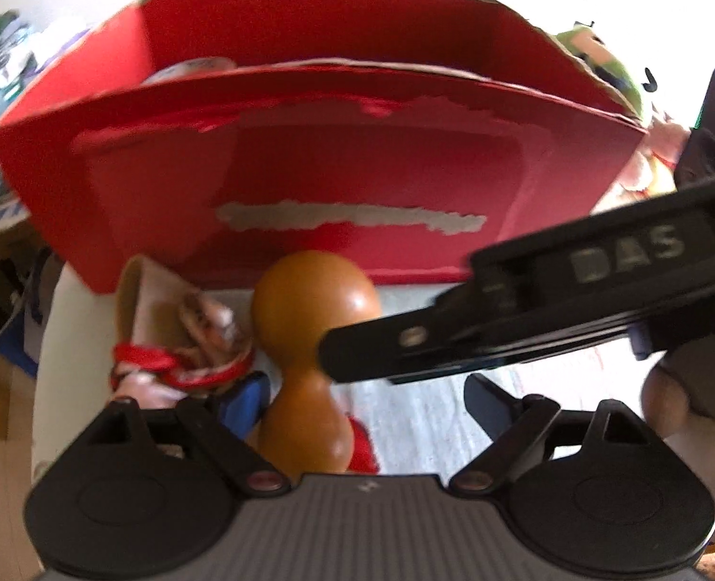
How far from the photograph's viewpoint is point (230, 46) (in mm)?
219

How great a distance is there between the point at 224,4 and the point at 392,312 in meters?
0.255

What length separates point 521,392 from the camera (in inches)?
6.80

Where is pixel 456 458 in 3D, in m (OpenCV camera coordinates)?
(0.047, 0.081, 0.153)

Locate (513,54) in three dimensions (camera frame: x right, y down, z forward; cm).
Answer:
(11.1, -17.2, 19.6)

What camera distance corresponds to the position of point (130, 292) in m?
0.140

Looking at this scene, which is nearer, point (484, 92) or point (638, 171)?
point (484, 92)

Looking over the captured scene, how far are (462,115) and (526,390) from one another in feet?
0.476

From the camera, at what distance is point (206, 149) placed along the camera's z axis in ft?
0.347

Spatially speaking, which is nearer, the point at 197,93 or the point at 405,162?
the point at 197,93

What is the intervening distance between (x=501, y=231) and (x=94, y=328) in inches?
9.19

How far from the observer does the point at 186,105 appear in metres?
0.090

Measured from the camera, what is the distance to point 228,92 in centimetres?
8.9

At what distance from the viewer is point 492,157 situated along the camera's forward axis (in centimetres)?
12.1

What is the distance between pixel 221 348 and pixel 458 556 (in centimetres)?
12.2

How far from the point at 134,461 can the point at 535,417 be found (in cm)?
9.6

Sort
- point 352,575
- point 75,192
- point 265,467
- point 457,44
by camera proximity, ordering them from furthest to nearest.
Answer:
point 457,44, point 75,192, point 265,467, point 352,575

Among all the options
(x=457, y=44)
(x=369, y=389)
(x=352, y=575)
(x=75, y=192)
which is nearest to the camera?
(x=352, y=575)

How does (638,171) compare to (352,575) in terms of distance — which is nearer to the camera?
(352,575)

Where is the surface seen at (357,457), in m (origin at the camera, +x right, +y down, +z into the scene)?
(0.000, 0.075, 0.148)

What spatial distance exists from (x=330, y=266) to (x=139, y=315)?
85mm

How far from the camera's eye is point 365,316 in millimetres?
135

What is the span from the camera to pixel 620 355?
0.188 meters
